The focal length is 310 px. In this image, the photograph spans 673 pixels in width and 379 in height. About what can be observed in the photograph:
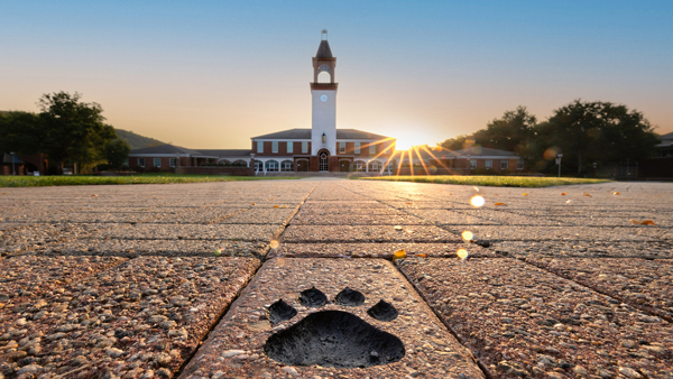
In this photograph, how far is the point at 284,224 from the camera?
217 cm

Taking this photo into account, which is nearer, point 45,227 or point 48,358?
point 48,358

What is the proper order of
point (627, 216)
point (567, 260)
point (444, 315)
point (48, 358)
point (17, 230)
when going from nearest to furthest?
point (48, 358) < point (444, 315) < point (567, 260) < point (17, 230) < point (627, 216)

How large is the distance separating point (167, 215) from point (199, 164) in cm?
4565

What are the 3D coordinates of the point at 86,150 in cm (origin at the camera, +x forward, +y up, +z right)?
(3056, 377, -2434)

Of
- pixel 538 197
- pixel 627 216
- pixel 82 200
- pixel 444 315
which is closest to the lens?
pixel 444 315

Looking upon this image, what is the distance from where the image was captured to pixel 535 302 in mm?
855

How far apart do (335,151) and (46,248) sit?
3648cm

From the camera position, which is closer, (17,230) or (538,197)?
(17,230)

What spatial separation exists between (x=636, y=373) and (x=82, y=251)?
71.9 inches

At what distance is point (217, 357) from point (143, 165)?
4953 centimetres

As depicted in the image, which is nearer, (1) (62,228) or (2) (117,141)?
(1) (62,228)

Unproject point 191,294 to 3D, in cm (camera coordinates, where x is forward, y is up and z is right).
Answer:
(90, -30, -42)

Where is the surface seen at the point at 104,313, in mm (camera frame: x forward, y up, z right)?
(775, -307, -573)

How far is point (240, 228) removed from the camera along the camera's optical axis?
201 centimetres

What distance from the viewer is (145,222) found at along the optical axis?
2264 millimetres

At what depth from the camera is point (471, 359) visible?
607 mm

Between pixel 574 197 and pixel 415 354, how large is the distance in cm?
604

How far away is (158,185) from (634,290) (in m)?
9.82

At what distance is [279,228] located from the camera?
203cm

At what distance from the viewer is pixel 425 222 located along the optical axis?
230 centimetres

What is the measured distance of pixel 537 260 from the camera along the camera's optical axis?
1290 mm

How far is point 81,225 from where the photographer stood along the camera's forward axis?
6.85 ft
